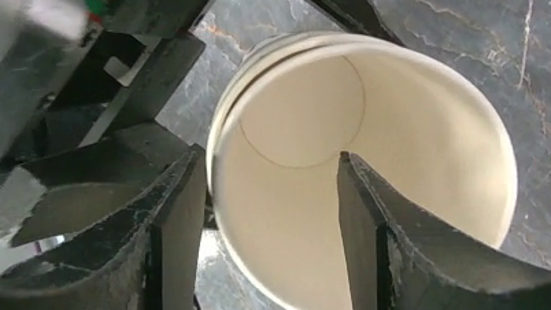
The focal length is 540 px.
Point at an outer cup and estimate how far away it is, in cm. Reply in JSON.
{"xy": [285, 220], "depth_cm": 18.4}
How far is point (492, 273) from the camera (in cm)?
7.1
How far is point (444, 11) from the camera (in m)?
0.348
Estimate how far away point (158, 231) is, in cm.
9.3
